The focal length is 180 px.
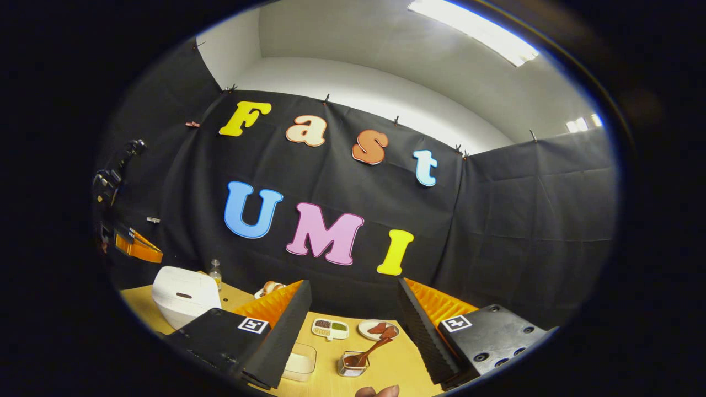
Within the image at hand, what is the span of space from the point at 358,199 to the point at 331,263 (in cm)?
40.9

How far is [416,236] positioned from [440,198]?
34.2 cm

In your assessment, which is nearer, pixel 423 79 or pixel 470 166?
pixel 470 166

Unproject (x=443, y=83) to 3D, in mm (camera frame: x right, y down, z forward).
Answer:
(1137, -1717, 1535)

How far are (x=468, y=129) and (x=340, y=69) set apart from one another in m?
1.709

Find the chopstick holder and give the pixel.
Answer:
(351,364)

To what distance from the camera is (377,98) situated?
4.265 feet

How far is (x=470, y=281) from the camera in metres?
0.733

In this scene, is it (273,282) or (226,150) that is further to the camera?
(226,150)

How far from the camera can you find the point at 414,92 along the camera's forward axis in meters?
1.515

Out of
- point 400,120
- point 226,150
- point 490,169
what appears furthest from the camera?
point 400,120

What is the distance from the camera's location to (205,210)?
0.719 m

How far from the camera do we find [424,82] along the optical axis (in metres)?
1.637

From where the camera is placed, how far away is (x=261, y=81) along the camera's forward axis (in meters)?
0.894

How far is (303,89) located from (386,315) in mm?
1862

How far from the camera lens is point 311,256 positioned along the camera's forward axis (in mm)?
849

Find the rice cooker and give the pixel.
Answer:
[183, 295]

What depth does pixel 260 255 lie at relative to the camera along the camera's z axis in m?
0.799

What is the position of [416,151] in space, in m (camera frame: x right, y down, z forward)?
(0.419, -0.385, 1.096)
